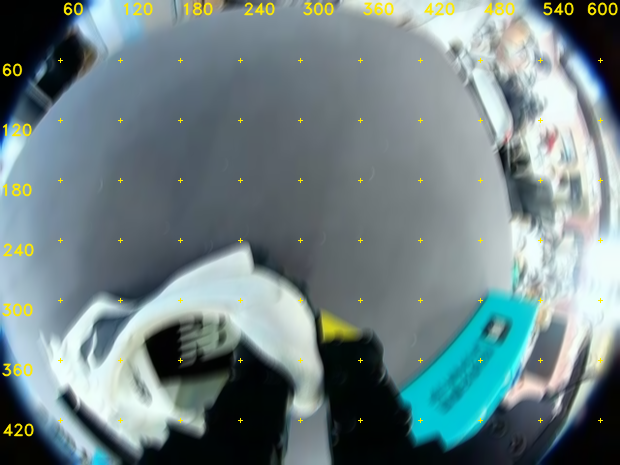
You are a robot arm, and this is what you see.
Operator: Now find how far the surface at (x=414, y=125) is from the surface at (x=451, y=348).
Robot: The distance is about 36.4 cm.
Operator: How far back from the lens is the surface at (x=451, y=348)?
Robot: The surface at (x=451, y=348) sits about 25.4 cm away.
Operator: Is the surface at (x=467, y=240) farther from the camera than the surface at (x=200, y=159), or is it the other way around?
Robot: My answer is the surface at (x=467, y=240).
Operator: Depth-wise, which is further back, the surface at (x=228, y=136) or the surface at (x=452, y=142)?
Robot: The surface at (x=452, y=142) sits farther back.
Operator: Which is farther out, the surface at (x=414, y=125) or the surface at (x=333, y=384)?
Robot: My answer is the surface at (x=414, y=125).
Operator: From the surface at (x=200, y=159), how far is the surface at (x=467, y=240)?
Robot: The distance is about 38.1 cm.
